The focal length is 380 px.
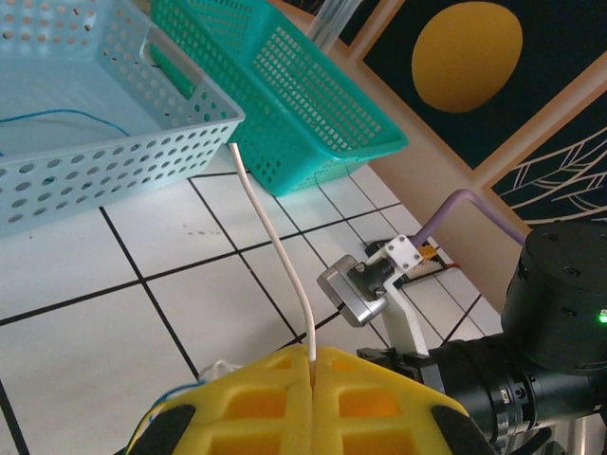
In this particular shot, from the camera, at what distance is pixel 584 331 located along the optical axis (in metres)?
0.17

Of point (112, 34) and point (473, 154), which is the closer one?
point (112, 34)

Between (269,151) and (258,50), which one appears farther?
(258,50)

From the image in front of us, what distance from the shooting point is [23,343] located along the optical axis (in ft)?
0.71

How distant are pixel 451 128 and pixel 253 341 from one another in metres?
0.54

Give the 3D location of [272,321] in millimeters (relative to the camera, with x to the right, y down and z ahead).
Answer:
(-26, 81, 331)

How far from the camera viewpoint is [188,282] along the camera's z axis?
12.12 inches

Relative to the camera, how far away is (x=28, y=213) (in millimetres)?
243

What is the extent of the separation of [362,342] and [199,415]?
338 mm

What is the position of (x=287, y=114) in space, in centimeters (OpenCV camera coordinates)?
(-1.4, -11.5, 37.5)

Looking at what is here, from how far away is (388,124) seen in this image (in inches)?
22.26

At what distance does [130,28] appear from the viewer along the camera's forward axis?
1.286 feet

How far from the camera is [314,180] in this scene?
18.49 inches

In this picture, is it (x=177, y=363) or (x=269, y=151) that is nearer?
(x=177, y=363)

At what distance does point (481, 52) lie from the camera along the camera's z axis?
24.27 inches

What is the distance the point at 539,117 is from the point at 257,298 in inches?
21.04

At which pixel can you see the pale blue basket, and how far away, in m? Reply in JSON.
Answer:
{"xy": [123, 161], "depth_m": 0.273}

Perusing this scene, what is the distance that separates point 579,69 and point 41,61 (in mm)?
692
